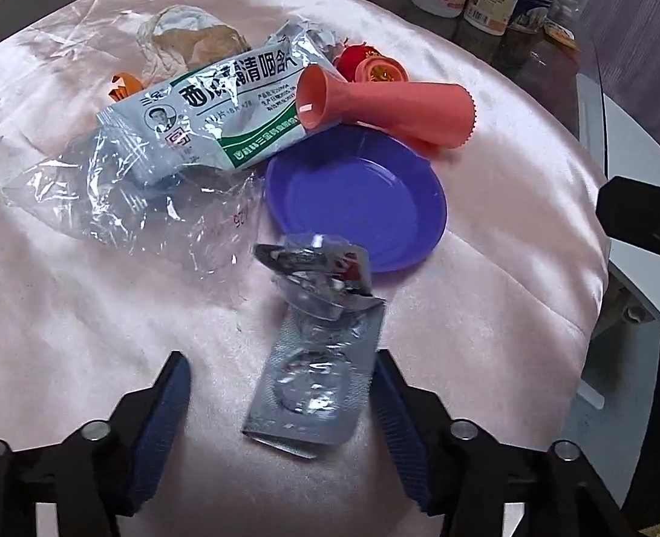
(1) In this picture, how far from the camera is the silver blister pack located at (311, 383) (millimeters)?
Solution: 110
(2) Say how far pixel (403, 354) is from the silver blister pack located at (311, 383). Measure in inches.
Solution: 1.6
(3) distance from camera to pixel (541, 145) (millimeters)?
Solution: 203
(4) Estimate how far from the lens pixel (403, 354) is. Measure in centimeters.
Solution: 13.5
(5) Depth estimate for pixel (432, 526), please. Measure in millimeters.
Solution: 105
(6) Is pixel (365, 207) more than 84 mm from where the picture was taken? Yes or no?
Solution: yes
